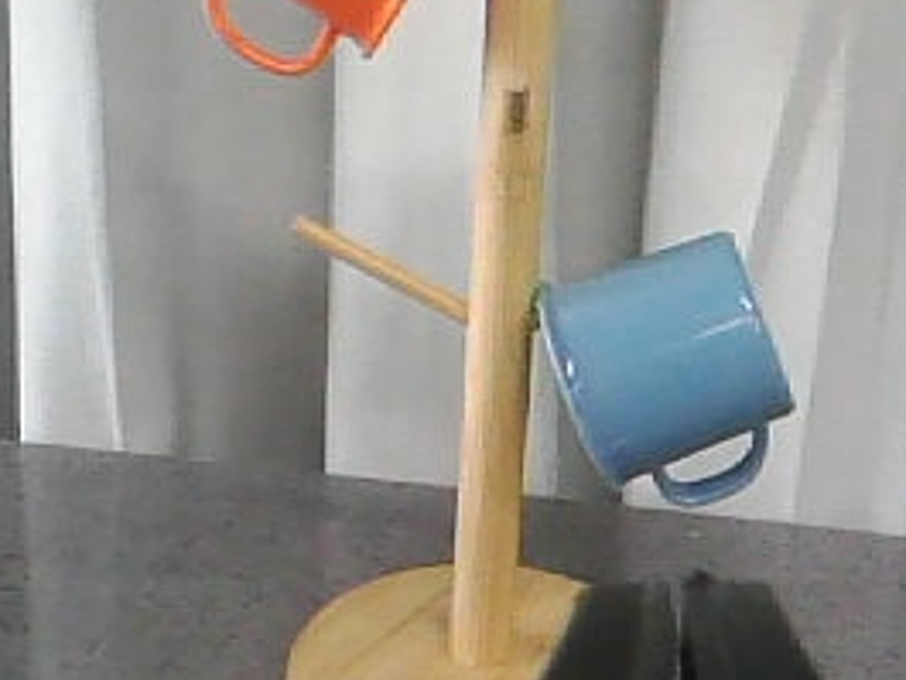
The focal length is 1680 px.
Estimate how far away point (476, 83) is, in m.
0.657
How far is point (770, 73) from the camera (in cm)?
65.4
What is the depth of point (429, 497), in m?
0.726
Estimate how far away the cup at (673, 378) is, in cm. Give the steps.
Actual span ~ 6.9 cm
Endpoints: (570, 411), (775, 347)
Apparent span = sqrt((775 - 570)**2 + (411 - 347)**2) = 215 px
Depth = focal length * actual span / apparent span = 1680 * 6.9 / 215 = 53.9 cm
